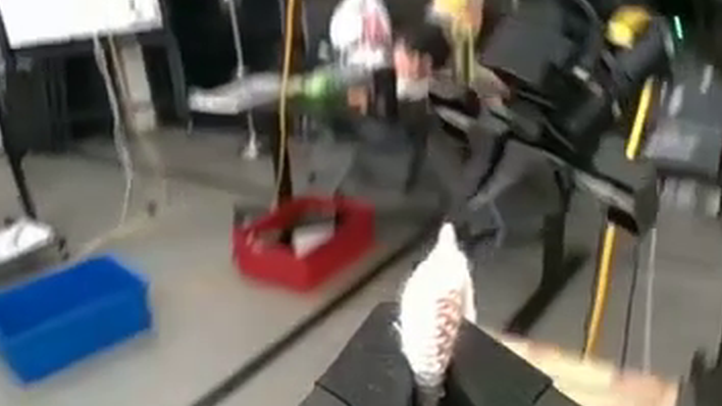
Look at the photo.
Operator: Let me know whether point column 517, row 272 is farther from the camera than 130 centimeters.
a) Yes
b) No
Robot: a
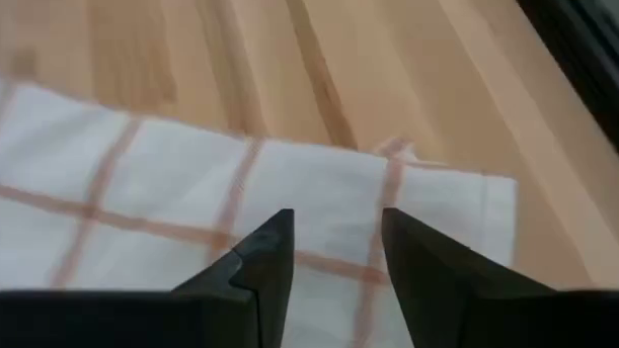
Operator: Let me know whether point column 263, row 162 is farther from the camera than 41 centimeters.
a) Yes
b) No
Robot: b
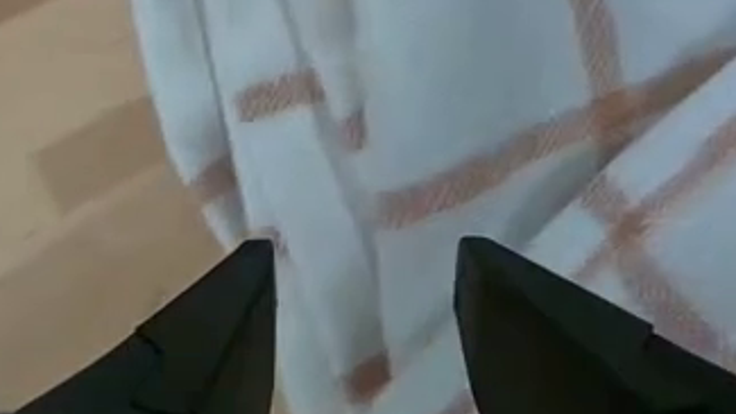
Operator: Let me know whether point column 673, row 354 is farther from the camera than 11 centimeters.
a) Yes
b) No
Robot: b
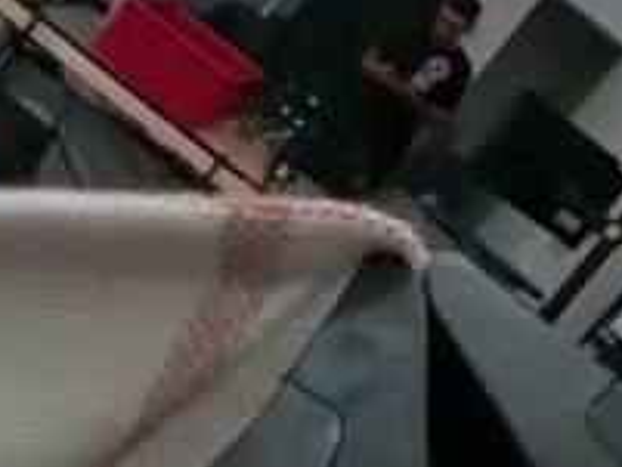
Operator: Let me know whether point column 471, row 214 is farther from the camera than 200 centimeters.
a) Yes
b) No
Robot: a
